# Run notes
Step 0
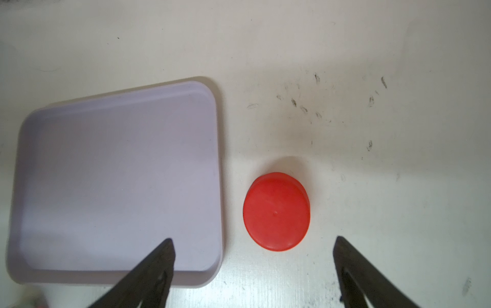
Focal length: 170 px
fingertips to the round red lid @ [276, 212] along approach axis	0.061 m
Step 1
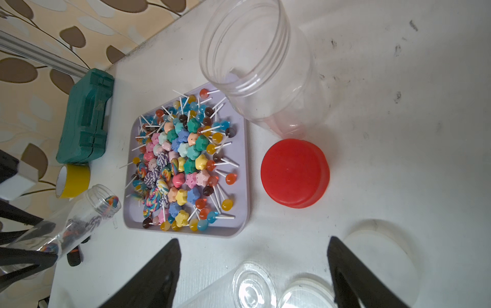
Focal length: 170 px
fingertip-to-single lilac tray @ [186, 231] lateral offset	0.097 m to the left
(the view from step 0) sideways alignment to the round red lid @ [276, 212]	0.025 m to the right
